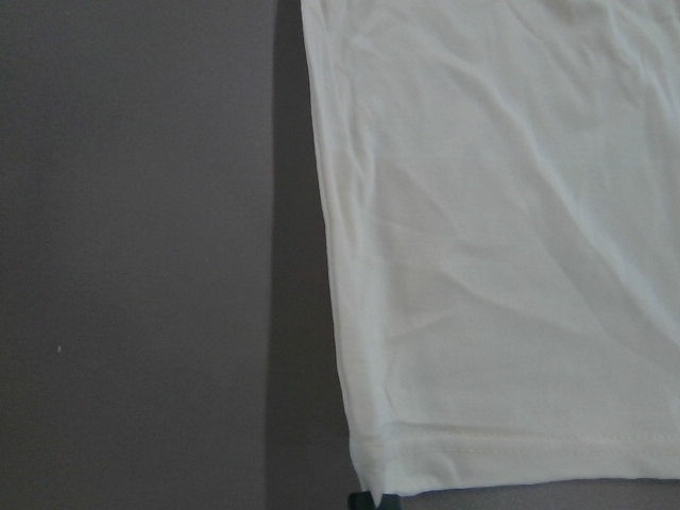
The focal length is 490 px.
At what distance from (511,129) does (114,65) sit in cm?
17.4

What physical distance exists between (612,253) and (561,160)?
0.048 metres

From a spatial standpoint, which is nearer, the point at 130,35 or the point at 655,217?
the point at 130,35

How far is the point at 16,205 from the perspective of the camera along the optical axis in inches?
7.57

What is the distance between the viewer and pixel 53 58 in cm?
20.1

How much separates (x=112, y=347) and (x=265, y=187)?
3.44 inches

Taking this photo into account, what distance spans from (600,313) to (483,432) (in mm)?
75

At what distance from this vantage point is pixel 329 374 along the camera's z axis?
0.664 ft

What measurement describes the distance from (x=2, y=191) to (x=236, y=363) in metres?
0.113

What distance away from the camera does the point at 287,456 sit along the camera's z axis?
0.196 m

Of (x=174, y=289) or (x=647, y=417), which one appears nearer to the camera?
(x=174, y=289)

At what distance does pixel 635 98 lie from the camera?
0.765ft

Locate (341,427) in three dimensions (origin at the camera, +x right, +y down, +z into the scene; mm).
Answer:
(0, 69, 201)

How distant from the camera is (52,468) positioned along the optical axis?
0.604 feet

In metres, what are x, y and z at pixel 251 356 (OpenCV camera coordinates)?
(-0.036, 0.040, 0.199)

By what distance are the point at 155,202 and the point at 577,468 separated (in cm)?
21.0

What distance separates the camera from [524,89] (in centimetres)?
22.8

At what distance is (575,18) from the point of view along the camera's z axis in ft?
0.763

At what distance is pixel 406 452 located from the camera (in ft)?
0.659

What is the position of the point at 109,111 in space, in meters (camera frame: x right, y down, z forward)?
(-0.094, -0.060, 0.202)

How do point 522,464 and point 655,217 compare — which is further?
point 655,217
